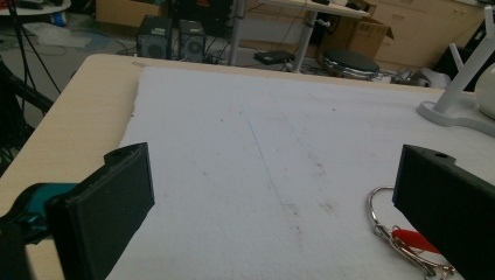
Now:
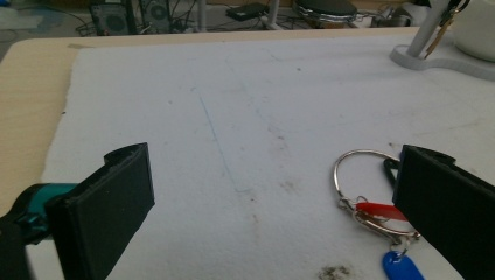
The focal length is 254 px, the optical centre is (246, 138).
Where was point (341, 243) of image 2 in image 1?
[378, 265]
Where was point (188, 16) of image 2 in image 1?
[221, 54]
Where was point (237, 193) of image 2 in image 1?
[282, 205]
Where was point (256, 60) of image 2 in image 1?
[295, 96]
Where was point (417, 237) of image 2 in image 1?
[451, 271]
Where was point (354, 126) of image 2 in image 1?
[386, 165]
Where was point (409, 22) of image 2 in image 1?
[427, 86]
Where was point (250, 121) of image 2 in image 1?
[292, 147]
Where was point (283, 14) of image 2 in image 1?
[306, 64]
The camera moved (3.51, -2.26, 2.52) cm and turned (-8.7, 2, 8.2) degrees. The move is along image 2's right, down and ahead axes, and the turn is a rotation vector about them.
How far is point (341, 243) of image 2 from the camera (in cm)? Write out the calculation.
In image 1: (378, 265)
Lens distortion: small
Corrected for the turn = (378, 265) rotated by (8.7, -2, -8.2) degrees = (373, 201)
Disparity in y = 201 - 243 = -42 px
Pixels from centre = 201 - 138 = 63 px
Depth = (focal length × move down - pixels from centre × move ahead) / disparity = (254 × (-2.26) - 63 × 2.52) / (-42) = (-574.04 - 158.76) / (-42) = -732.8 / (-42) = 17.4 cm
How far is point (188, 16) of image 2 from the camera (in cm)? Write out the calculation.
In image 1: (221, 54)
Lens distortion: small
Corrected for the turn = (221, 54) rotated by (8.7, -2, -8.2) degrees = (195, 14)
Disparity in x = 195 - 188 = 7 px, too small to triangulate
Depth by eye ≈ 194.0 cm
